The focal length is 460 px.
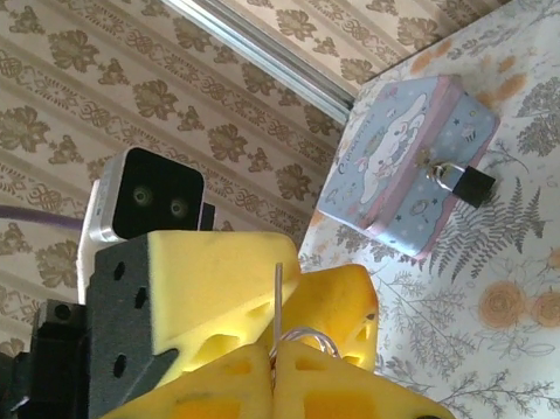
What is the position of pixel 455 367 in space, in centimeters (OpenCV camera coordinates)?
(14.2, 12.8, 37.6)

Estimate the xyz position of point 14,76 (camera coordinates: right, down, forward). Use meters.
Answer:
(-0.372, -0.187, 0.619)

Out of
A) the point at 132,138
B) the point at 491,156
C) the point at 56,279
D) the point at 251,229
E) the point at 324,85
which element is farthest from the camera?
the point at 324,85

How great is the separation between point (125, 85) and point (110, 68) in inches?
1.34

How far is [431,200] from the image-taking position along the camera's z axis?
0.453 metres

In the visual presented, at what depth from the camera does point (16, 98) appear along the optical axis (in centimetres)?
61.7

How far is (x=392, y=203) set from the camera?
436 millimetres

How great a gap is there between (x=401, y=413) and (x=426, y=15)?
0.662m

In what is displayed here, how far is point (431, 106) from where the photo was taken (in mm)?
445

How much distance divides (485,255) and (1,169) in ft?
1.953

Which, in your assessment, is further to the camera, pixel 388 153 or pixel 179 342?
pixel 388 153

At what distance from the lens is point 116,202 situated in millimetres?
181

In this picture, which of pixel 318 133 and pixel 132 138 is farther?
pixel 318 133

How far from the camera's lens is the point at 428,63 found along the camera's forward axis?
0.642 metres

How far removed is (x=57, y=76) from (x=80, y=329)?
60.2 centimetres

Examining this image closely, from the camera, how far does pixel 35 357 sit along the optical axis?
13.8cm

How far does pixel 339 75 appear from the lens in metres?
0.816
